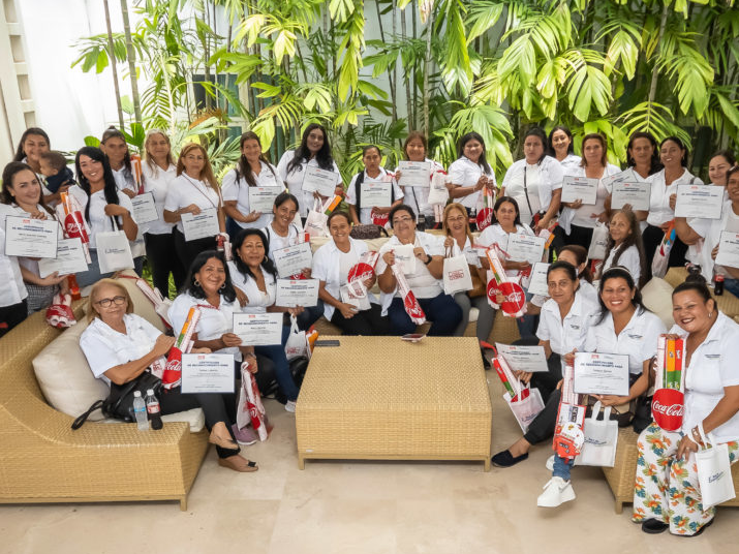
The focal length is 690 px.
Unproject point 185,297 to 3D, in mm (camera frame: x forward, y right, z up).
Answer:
(3541, -938, -104)

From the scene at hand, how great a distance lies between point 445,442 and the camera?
10.7 ft

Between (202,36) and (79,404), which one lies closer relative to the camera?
(79,404)

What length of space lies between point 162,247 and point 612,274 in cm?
302

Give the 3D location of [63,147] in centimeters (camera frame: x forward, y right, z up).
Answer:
(753, -330, 140)

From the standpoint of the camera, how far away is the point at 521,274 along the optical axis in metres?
4.27

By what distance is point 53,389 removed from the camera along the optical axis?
3.14 meters

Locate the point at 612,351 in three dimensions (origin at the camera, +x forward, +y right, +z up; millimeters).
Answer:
(3123, 1119, -345)

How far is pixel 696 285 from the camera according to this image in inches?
104

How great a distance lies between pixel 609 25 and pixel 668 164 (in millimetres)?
1626

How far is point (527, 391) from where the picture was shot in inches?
140

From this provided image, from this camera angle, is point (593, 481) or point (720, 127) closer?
point (593, 481)

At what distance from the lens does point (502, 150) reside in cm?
567

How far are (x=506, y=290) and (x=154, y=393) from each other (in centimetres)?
209

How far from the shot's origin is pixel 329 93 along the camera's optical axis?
5931 millimetres

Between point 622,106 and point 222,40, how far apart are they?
3958mm

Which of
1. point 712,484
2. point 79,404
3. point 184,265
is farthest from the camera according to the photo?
point 184,265

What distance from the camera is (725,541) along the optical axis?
2.82 meters

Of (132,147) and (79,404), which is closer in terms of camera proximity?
(79,404)

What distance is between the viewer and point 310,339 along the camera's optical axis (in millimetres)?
3998

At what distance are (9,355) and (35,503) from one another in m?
0.72

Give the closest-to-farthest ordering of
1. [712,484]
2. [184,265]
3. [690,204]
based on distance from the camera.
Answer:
1. [712,484]
2. [690,204]
3. [184,265]

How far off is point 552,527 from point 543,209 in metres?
2.62
